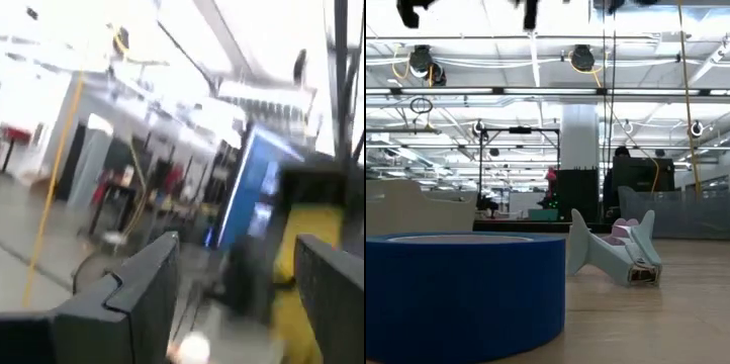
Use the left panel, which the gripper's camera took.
Query: Is the point at <59, 62> less than 34 feet from the camera? True or false?
Result: true
Query: Please tell me the depth of the point at <10, 270> as seen from the camera. Give it in feet. No need to be exact. Reply in plain English.
Result: 10 feet or so.
Query: What's the 3D distance the point at <196, 82> to the point at <135, 290> in feet? No need to be exact. Reply in plain English.
Result: 17 feet or so.
